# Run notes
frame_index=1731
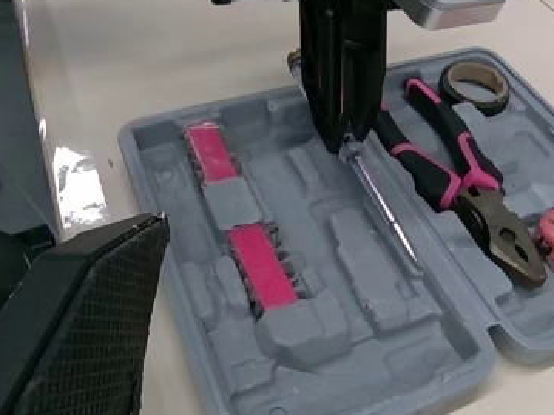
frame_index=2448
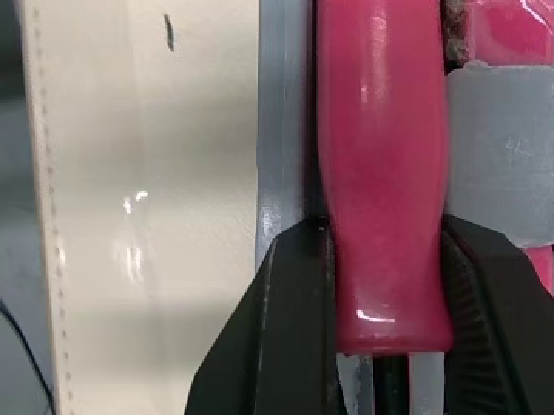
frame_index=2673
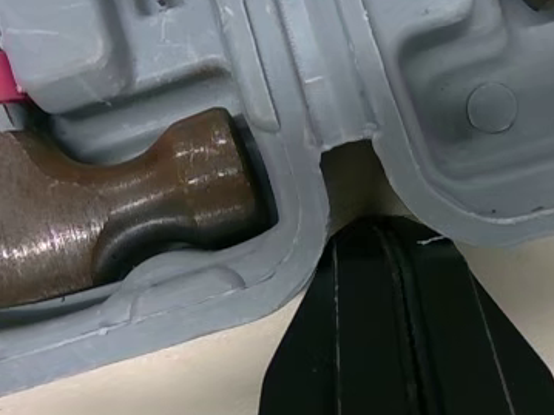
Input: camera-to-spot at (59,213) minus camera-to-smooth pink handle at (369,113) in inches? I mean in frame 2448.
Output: 1.6in
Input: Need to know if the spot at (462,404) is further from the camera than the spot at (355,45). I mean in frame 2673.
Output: No
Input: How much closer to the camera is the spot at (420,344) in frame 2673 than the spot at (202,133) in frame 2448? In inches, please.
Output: 2.2in
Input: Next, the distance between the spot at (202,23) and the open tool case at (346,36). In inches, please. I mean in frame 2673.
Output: 0.9in
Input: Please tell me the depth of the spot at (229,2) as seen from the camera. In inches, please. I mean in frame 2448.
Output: 4.7in
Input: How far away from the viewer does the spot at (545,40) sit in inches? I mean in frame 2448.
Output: 3.9in
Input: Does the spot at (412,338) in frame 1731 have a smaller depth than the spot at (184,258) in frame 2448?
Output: No
